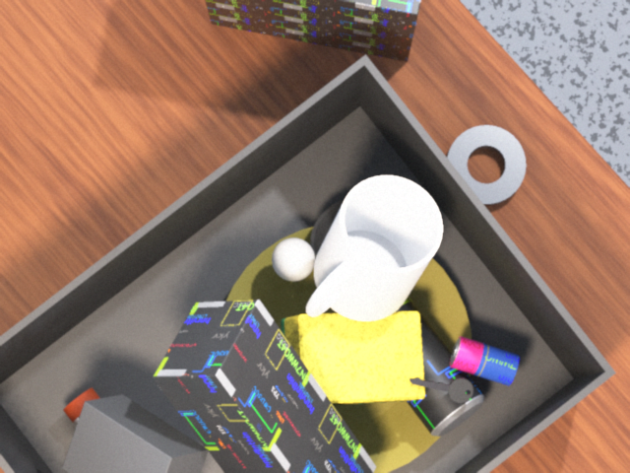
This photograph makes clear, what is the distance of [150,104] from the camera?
1939 millimetres

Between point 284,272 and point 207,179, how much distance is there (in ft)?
0.523

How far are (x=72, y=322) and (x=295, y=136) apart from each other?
0.807 ft

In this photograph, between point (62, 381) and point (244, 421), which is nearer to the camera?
point (244, 421)

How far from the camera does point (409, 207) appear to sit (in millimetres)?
1762

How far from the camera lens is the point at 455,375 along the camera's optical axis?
184.7 cm

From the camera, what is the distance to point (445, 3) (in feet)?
6.382

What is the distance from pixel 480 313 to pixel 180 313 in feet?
0.821

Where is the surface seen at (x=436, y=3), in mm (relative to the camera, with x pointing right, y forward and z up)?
(103, 1945, 196)

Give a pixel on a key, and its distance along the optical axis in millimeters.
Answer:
(452, 388), 1815 millimeters

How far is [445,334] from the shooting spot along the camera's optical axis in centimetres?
190.4

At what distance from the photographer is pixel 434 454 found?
191.0 cm

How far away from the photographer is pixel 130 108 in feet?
6.361

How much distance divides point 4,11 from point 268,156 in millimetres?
295

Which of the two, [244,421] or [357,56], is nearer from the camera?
[244,421]

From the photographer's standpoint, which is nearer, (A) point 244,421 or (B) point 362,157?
(A) point 244,421

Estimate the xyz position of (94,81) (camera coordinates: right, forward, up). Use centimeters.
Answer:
(-18.6, 194.1, 13.1)

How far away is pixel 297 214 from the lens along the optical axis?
6.324 ft
